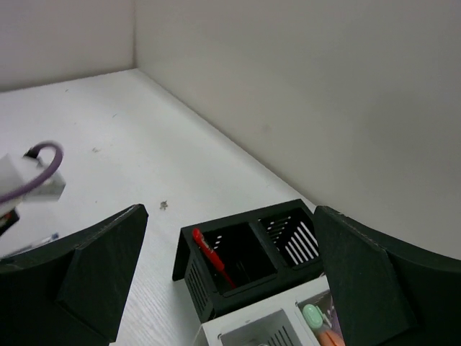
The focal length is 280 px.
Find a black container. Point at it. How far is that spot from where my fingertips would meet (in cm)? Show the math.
Where the fingertips would meet: at (228, 211), depth ≈ 14.9 cm
Black container: at (266, 246), depth ≈ 34.3 cm
Ahead = object depth - fingertip depth = 34.3 - 14.9 = 19.4 cm
Right of the fingertips ≈ 4.7 cm
Down from the fingertips ≈ 7.0 cm
Total distance = √(ahead² + right² + down²) = √(19.4² + 4.7² + 7.0²) = 21.2 cm
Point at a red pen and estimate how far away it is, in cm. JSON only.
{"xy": [210, 254], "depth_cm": 33.3}
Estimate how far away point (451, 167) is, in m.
0.412
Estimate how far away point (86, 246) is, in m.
0.091
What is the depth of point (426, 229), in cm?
47.1
